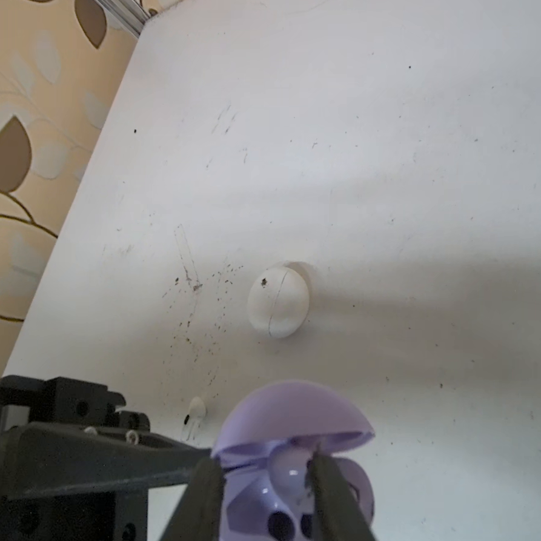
is the small white earbud down or up from the closed white case at [278, 300] in the photo? one word answer
Format: JSON Answer: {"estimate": "down"}
Where the small white earbud is the reference, is the closed white case at [278, 300] right or left of it in the photo? Format: JSON Answer: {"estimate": "right"}
Can you tell me if the closed white case at [278, 300] is too wide for a gripper that opens to 2.4 inches? Format: JSON Answer: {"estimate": false}
